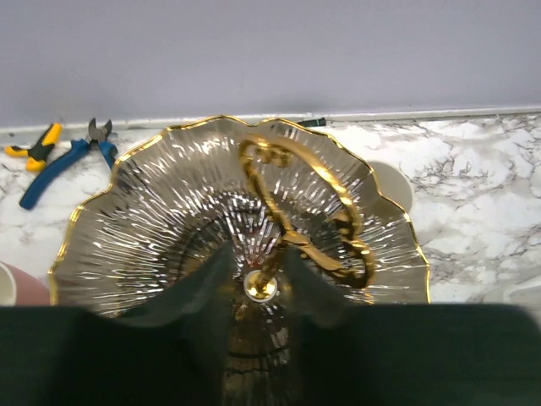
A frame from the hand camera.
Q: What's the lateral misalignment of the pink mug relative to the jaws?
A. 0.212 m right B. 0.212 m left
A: B.
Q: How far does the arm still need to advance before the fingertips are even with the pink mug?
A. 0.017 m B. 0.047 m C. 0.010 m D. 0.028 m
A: B.
